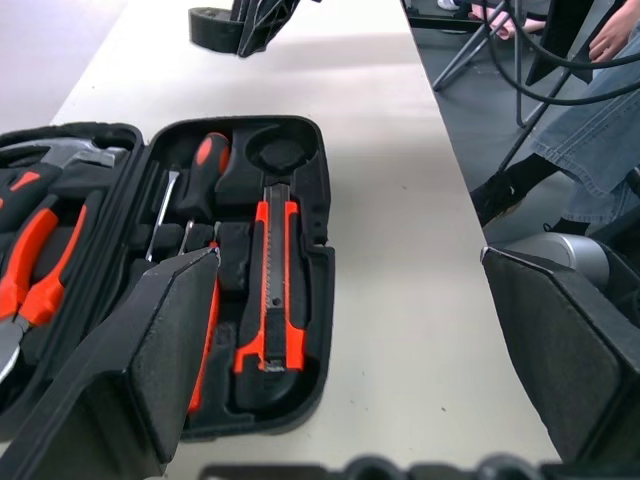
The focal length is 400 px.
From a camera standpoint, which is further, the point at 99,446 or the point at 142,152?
the point at 142,152

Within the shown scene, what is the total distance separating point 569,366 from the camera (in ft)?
0.227

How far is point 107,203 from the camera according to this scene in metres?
0.273

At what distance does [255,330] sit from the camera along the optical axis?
0.219m

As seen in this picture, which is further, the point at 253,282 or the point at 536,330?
the point at 253,282

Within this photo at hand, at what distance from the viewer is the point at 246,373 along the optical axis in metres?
0.206

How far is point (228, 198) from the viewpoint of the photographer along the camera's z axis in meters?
0.284

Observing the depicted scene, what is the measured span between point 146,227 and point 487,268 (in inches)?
9.07

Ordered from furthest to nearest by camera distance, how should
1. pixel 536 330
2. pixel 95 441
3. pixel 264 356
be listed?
pixel 264 356
pixel 536 330
pixel 95 441

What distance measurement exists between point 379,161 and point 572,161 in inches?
28.22

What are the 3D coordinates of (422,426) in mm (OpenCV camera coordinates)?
(53, 97, 204)

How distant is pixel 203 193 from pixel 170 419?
22.7 centimetres

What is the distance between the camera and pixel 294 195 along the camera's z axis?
279mm

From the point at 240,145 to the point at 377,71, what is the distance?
19.0 cm

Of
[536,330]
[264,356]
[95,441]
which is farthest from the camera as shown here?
[264,356]

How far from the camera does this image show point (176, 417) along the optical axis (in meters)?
0.073

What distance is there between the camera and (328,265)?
237mm

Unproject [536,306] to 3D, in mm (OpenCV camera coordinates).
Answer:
(44, 13, 80)

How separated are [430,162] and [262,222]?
15.3cm

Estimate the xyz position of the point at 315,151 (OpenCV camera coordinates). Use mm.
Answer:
(-3, -69, 307)

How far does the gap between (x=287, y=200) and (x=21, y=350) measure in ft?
0.584

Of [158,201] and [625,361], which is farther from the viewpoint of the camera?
[158,201]

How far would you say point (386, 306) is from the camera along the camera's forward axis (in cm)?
24.8
